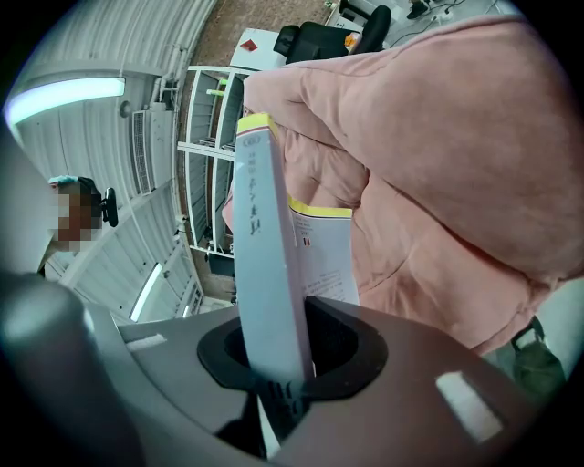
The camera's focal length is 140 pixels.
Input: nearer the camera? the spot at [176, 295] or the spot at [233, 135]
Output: the spot at [233, 135]
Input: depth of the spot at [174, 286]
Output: about 11.9 feet
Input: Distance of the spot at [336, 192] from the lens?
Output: about 1.3 feet
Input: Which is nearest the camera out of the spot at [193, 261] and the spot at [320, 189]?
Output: the spot at [320, 189]
